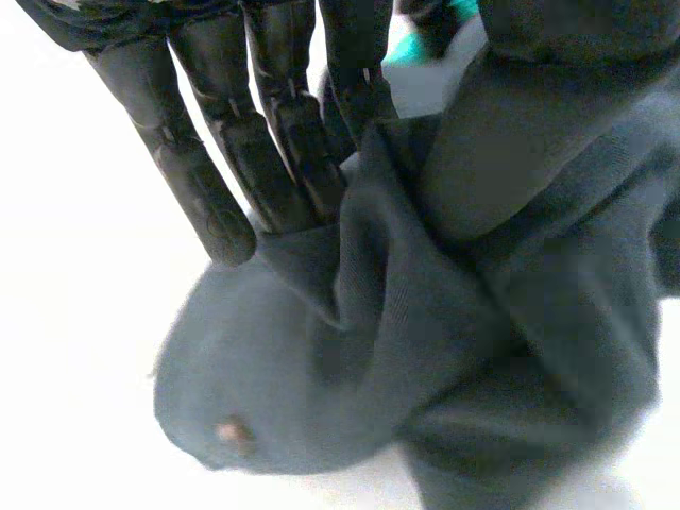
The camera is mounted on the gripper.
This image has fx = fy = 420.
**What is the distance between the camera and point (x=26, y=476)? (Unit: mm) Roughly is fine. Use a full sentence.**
Point (x=26, y=476) appears at a camera distance of 533 mm.

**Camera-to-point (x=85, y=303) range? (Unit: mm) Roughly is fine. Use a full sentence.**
The estimated depth of point (x=85, y=303) from the camera is 603 mm.

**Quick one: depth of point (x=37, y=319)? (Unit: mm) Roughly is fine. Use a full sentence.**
Seen from the camera, point (x=37, y=319) lies at a depth of 568 mm.

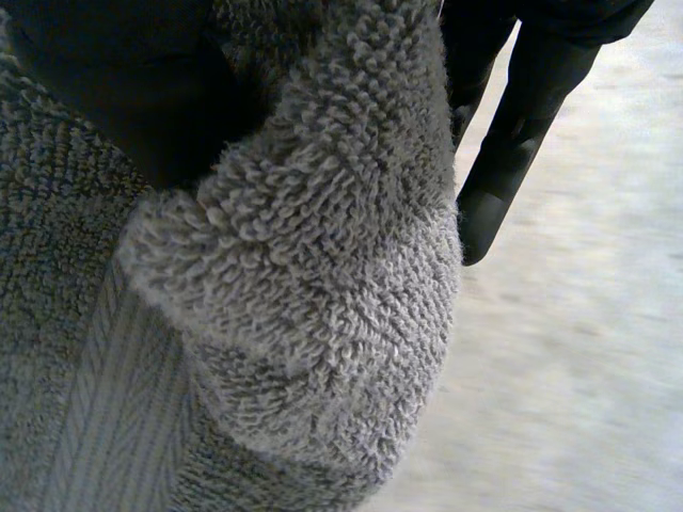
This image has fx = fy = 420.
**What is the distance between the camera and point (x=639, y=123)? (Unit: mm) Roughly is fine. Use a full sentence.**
Point (x=639, y=123) appears at a camera distance of 644 mm.

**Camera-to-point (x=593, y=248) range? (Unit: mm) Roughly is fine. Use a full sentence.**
The estimated depth of point (x=593, y=248) from the camera is 579 mm.

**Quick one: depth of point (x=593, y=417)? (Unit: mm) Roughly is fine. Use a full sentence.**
Seen from the camera, point (x=593, y=417) lies at a depth of 514 mm.

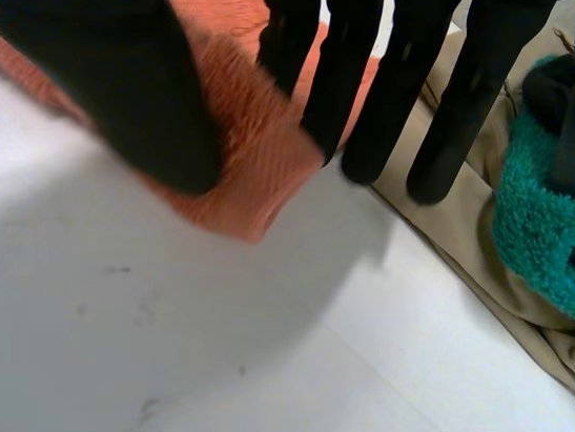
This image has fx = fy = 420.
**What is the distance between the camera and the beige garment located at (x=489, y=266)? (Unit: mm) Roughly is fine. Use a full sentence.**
The beige garment located at (x=489, y=266) appears at a camera distance of 173 mm.

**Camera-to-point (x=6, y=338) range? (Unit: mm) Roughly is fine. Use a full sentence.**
The estimated depth of point (x=6, y=338) from the camera is 88 mm.

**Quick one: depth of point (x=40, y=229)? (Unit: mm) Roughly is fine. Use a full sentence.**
Seen from the camera, point (x=40, y=229) lies at a depth of 105 mm.

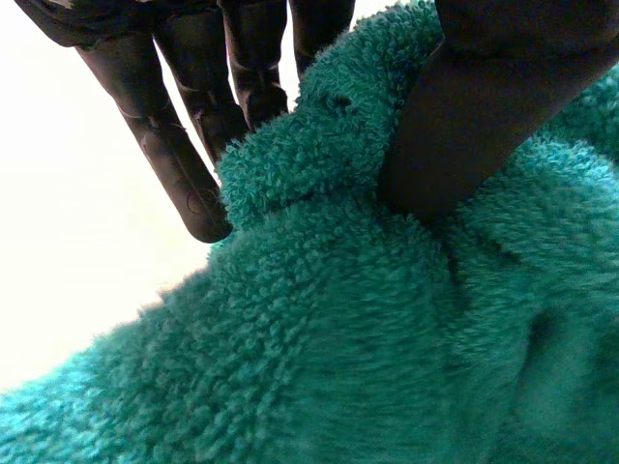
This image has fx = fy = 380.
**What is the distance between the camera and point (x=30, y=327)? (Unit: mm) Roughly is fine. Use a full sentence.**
Point (x=30, y=327) appears at a camera distance of 505 mm.

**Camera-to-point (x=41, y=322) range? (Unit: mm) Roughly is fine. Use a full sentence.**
The estimated depth of point (x=41, y=322) from the camera is 512 mm.

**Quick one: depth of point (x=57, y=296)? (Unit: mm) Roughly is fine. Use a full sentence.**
Seen from the camera, point (x=57, y=296) lies at a depth of 526 mm.

